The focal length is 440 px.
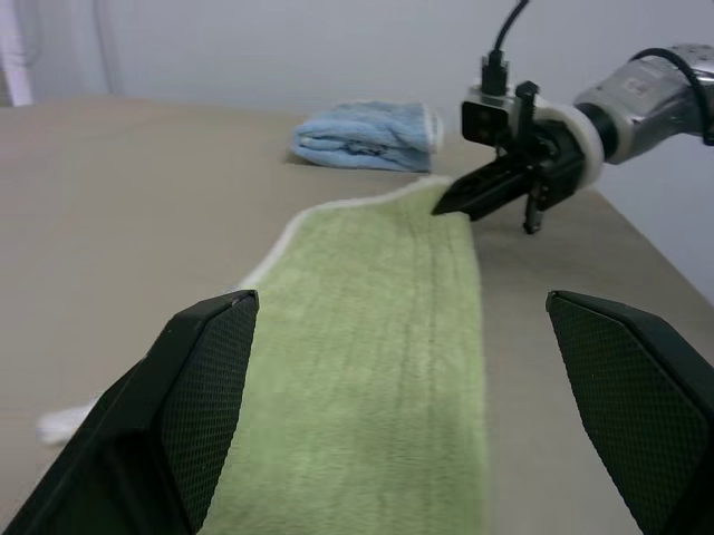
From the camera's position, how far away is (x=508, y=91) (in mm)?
318

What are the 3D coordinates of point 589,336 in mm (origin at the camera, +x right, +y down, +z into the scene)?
(45, 14, 86)

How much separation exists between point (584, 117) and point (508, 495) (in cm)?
24.9

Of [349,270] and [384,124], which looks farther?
[384,124]

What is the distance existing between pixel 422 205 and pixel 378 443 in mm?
235

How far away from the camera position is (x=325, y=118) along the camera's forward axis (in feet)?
1.523

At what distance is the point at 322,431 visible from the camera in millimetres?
164

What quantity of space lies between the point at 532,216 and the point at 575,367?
251 mm

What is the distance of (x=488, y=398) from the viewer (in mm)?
191

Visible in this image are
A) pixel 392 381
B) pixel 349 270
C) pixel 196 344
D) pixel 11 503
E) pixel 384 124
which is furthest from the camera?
pixel 384 124

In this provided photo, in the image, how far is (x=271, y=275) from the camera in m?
0.259

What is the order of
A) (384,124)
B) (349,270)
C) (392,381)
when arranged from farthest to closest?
(384,124) > (349,270) > (392,381)

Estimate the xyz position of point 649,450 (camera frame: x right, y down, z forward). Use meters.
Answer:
(0.046, 0.029, 0.068)

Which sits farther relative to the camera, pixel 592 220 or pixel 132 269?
pixel 592 220

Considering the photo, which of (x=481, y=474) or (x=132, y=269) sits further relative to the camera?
(x=132, y=269)

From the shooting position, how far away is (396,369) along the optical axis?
0.197 meters

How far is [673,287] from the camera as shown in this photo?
291 mm

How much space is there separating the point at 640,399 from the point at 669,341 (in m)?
0.010

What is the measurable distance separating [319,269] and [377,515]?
155 mm

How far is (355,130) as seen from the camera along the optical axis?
0.460m

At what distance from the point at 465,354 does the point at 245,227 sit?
180 mm

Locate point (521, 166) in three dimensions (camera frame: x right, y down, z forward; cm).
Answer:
(11.3, -6.9, 30.4)

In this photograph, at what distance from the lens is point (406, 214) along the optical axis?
34.6cm
